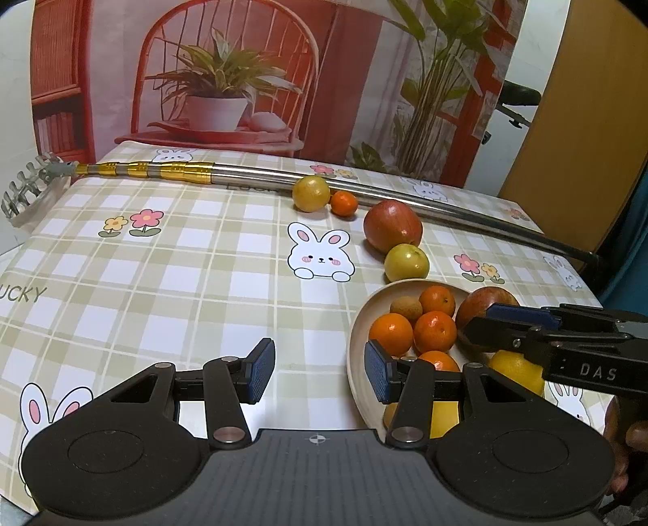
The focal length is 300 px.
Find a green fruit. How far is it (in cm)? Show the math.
Pixel: (406, 261)
Edge pixels: (404, 243), (408, 278)
Size in pixels = sqrt((408 - 404)^2 + (278 - 243)^2) = 35 px
Real size: about 3.6 cm
Depth = focal length * real size / size in pixels = 300 * 3.6 / 35 = 30.9 cm
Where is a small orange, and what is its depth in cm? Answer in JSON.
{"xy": [392, 329], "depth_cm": 22.4}
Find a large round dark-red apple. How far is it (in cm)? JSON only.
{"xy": [392, 223], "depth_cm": 31.8}
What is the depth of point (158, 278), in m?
0.257
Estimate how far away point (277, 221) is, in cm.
35.9
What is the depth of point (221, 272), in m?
0.279
